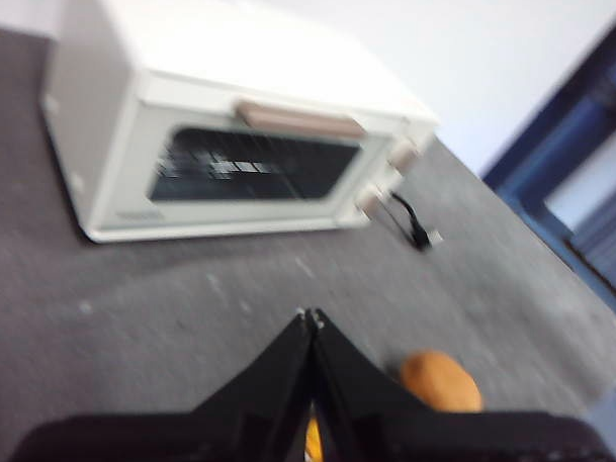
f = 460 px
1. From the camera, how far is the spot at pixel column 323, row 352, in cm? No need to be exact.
Maybe 10 centimeters.
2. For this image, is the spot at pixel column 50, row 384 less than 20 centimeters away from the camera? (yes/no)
no
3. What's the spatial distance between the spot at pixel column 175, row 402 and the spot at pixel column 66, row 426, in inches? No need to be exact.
Straight line: 14 inches.
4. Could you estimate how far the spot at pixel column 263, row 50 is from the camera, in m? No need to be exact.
It's about 0.43 meters away.
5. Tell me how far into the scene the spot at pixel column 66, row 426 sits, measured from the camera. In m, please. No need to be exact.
The depth is 0.06 meters.
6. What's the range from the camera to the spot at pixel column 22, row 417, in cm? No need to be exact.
It's 32 centimeters away.
